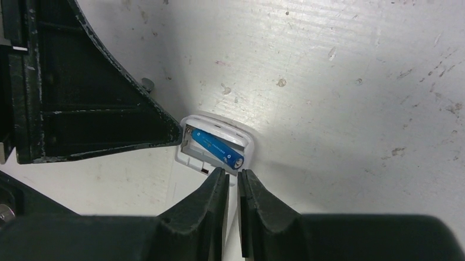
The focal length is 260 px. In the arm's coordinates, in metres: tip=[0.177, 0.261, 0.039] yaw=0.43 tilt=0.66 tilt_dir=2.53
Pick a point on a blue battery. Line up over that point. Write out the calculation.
Blue battery: pixel (209, 141)
Spot straight below the gripper: (245, 158)
Gap right in the image ≈ -0.024 m
Gap up in the image ≈ 0.011 m
Image right, in the arm's axes = (cos(yaw), sin(yaw)) = (cos(0.43), sin(0.43)) = (0.909, 0.417)
Image up, in the arm's axes = (-sin(yaw), cos(yaw)) = (-0.417, 0.909)
Move = gap right × image right + gap up × image up = -0.024 × (0.909, 0.417) + 0.011 × (-0.417, 0.909) = (-0.026, 0.000) m
New position = tip + move = (0.177, 0.261) + (-0.026, 0.000) = (0.151, 0.261) m
Length of the move = √((-0.026)² + 0.000²) = 0.026 m
Lined up before the move (within 0.02 m)? 0.026 ≥ 0.02, so no
